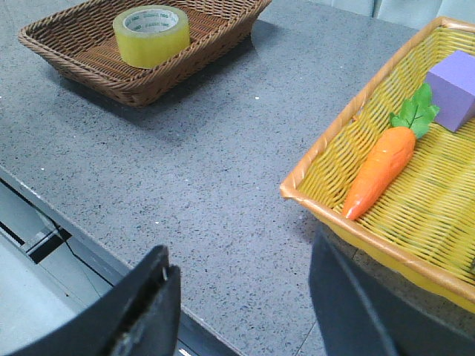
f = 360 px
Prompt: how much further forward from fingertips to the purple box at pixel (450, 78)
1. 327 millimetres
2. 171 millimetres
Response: 1

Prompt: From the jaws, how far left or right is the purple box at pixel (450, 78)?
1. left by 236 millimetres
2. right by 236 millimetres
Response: 2

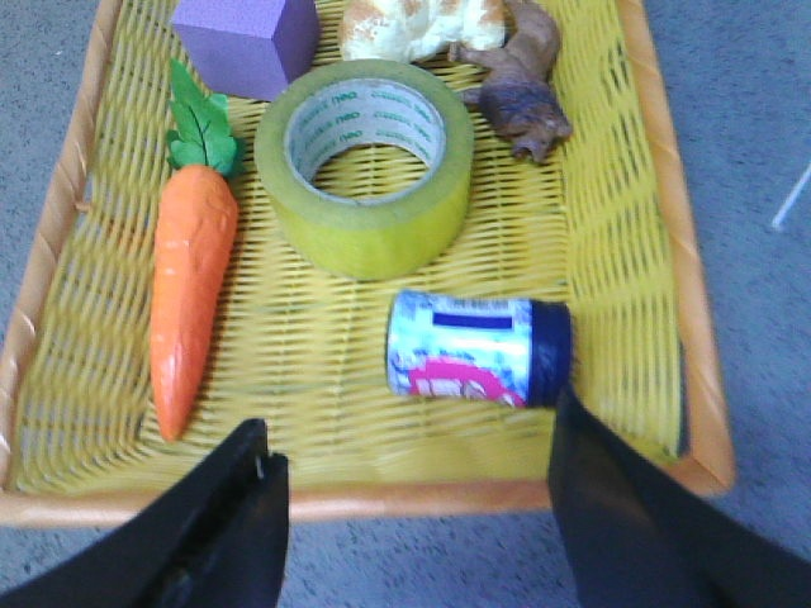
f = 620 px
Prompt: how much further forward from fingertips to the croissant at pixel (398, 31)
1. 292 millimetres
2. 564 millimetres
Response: 1

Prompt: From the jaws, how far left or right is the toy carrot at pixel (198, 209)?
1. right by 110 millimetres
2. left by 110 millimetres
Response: 2

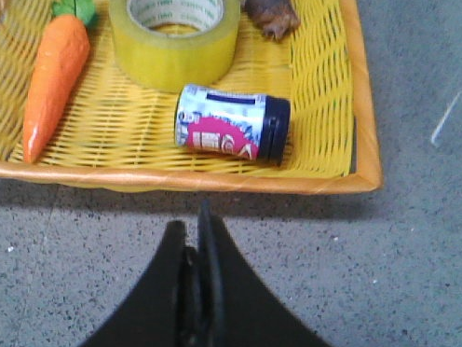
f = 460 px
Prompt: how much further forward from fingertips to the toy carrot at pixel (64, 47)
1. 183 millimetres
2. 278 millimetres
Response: 2

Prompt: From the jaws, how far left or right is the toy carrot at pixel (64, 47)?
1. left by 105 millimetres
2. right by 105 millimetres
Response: 1

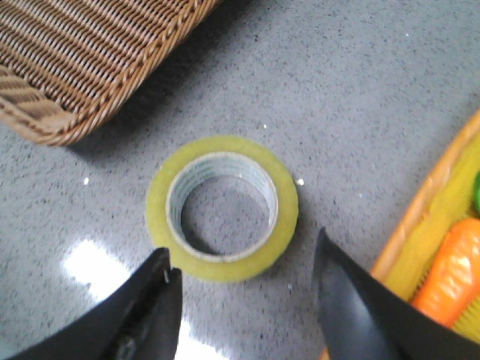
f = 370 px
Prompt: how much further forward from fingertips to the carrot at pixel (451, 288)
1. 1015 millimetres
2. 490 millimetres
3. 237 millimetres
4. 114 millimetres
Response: 4

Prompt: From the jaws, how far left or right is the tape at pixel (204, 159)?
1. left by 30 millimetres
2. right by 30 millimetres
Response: 1

